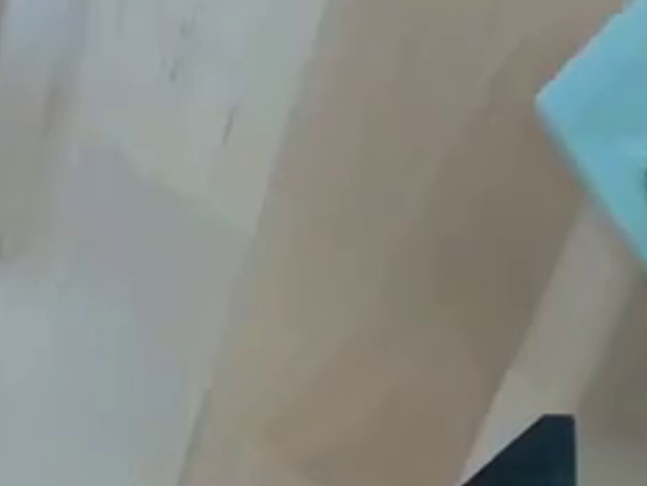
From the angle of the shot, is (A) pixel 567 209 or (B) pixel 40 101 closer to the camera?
(A) pixel 567 209

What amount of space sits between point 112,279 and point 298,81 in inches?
1.91

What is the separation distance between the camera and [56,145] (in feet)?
0.503

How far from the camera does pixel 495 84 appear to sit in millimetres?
103

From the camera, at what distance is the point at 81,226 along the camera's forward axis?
0.501ft

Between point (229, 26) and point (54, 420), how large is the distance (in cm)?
7.7

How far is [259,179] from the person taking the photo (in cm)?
12.8

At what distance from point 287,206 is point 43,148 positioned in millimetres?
49

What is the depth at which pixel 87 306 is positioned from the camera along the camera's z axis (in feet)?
0.508

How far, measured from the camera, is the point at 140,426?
152mm

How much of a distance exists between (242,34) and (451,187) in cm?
3.7

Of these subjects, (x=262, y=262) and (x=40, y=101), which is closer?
(x=262, y=262)

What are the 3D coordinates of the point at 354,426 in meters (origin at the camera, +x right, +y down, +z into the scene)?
(0.005, 0.025, 0.124)

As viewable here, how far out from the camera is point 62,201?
0.507ft

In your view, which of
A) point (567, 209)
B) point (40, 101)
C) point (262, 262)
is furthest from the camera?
point (40, 101)

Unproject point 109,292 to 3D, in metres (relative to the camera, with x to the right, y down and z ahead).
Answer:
(-0.032, 0.008, 0.151)

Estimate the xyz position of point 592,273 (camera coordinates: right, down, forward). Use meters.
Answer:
(0.030, 0.003, 0.098)

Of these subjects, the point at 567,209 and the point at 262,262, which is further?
the point at 262,262

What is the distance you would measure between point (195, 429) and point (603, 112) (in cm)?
8.1

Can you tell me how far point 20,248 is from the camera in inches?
6.42

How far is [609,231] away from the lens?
0.096 m

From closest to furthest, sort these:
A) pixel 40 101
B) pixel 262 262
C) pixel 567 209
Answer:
pixel 567 209 → pixel 262 262 → pixel 40 101

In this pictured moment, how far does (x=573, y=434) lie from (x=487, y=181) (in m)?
0.031
